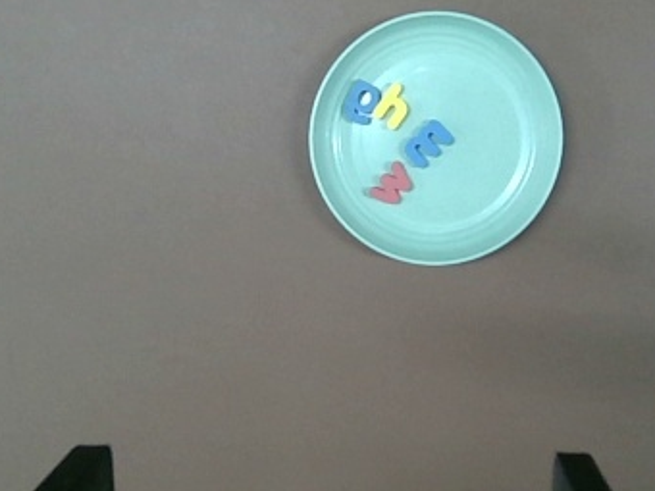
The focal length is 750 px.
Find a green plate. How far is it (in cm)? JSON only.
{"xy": [472, 178], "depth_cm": 61.0}
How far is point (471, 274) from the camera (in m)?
0.62
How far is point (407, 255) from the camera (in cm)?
60.3
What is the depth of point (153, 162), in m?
0.62
